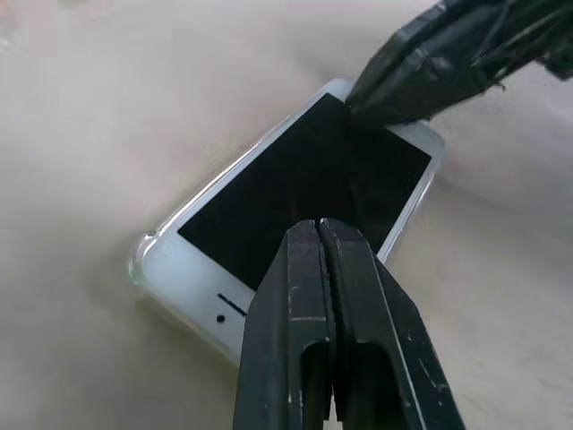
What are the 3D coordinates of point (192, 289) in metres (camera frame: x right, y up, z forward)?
(-0.026, -0.020, 0.097)

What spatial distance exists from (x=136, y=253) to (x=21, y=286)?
0.03m

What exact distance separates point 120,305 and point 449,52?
0.423 feet

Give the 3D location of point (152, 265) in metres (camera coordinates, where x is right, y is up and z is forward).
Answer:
(-0.037, -0.014, 0.098)

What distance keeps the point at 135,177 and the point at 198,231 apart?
3.0cm

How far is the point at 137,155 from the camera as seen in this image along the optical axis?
12.3 cm

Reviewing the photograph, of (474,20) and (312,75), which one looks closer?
(474,20)

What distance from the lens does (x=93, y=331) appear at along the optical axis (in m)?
0.09

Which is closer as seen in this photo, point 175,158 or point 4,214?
point 4,214

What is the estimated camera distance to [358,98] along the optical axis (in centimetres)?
14.4

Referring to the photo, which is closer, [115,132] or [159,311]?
[159,311]

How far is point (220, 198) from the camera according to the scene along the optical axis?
11.9cm

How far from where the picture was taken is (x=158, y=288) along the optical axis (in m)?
0.10

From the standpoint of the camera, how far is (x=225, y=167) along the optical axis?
0.13m

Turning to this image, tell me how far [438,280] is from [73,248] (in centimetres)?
11.7

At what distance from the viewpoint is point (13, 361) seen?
8.1 centimetres

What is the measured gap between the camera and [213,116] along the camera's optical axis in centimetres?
14.1

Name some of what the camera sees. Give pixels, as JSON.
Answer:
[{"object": "thin clear plastic phone case", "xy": [141, 260]}, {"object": "slim white smartphone", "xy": [295, 192]}]
